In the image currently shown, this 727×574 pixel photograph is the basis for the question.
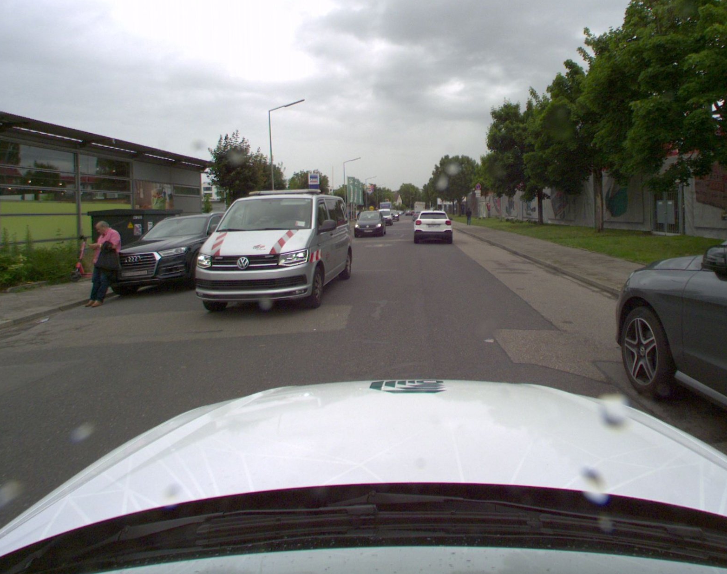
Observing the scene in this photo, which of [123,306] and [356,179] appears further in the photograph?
[356,179]

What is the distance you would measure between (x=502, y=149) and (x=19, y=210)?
25804 mm

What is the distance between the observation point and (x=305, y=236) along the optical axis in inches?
303

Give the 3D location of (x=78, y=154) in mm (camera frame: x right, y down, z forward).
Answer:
(-12016, -5643, 19576)

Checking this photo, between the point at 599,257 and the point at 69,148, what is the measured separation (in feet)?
68.1

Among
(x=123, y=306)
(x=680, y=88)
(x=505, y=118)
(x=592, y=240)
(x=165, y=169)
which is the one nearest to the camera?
(x=123, y=306)

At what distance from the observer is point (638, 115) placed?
1091cm

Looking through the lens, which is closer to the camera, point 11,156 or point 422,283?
point 422,283

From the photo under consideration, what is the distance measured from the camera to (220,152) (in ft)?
87.0

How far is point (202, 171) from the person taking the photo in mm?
30463

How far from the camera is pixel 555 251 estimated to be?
49.5ft

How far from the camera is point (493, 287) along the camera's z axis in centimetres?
886

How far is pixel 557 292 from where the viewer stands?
8.32 m

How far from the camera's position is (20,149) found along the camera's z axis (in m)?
19.9

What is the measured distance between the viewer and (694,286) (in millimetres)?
3008

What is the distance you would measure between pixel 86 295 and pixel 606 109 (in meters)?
15.6

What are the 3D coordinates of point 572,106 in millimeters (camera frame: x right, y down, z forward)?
(9533, -8005, 18645)

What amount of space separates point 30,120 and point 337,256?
13.2 meters

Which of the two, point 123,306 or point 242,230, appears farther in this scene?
point 123,306

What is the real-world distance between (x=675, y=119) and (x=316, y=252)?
34.2ft

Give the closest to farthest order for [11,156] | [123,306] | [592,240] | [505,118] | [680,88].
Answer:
[123,306], [680,88], [592,240], [11,156], [505,118]

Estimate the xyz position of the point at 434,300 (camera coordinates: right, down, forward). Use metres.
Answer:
(1.23, 0.20, 7.69)

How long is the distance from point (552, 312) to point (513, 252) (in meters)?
10.2
